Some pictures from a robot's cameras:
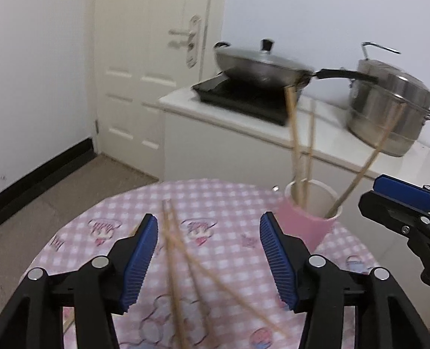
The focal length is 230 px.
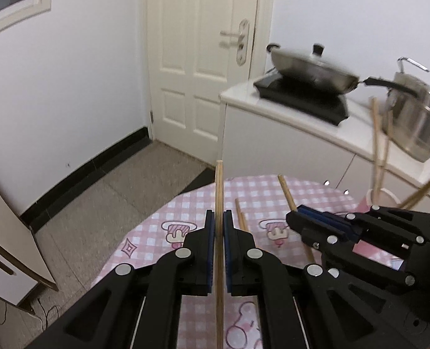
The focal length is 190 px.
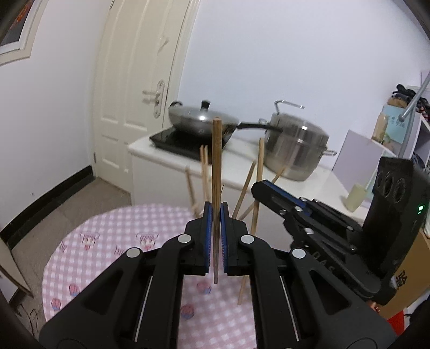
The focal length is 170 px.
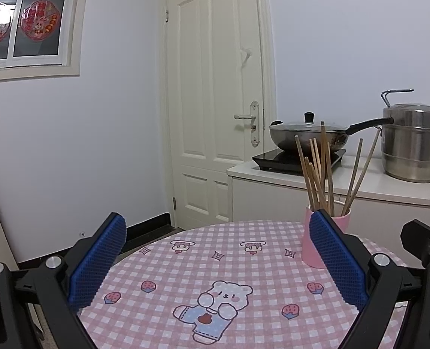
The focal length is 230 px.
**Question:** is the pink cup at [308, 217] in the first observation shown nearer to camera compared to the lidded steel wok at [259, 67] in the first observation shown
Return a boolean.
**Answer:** True

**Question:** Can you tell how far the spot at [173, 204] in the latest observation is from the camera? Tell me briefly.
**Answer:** It's roughly 190.9 centimetres from the lens.

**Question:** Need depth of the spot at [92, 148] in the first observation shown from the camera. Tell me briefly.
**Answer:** 163.7 centimetres.

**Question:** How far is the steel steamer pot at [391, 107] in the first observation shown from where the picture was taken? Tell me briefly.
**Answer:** Roughly 45.9 centimetres.

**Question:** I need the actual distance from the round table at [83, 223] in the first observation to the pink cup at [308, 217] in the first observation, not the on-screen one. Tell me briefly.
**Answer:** Approximately 32.4 centimetres.

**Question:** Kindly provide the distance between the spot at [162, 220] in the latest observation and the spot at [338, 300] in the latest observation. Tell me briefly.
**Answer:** Roughly 178.0 centimetres in a straight line.

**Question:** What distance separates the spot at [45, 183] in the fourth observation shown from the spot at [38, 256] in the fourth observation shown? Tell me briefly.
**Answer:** Approximately 53.1 centimetres.

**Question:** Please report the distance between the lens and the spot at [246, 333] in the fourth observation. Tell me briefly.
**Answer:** Around 25.2 centimetres.

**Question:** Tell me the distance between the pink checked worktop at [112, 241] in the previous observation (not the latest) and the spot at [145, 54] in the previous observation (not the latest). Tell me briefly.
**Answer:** ~110.8 centimetres

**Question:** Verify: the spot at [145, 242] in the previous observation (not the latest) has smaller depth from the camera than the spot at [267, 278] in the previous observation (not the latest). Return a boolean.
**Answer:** False

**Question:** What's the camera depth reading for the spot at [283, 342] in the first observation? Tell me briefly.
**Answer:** Looks like 21.5 centimetres.

